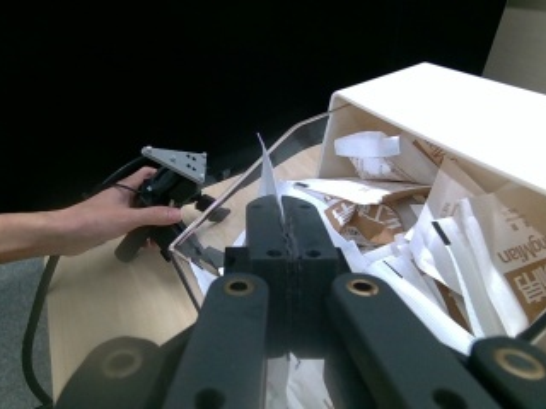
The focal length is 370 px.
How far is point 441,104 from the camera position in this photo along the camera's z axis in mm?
174

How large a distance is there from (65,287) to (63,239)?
111mm

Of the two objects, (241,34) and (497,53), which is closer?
(241,34)

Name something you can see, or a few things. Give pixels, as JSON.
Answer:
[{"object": "thin white paper slip", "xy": [265, 174]}]

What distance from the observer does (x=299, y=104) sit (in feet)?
2.593

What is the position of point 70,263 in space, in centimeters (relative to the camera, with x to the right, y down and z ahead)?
(-27.1, 7.9, 47.7)

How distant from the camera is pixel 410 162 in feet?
0.592

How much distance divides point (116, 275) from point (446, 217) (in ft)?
1.329

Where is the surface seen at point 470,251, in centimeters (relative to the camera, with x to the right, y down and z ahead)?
(7.1, 1.7, 14.0)

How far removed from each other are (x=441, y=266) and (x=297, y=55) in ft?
2.240

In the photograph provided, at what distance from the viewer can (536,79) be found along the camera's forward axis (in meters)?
1.484

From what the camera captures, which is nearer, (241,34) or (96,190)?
(96,190)

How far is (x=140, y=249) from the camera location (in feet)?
1.591

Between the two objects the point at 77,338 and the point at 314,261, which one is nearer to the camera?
the point at 314,261

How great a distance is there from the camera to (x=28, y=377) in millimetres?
456

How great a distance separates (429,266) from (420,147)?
0.067m

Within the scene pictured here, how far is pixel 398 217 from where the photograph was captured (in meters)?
0.180

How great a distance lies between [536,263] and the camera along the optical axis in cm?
14.6
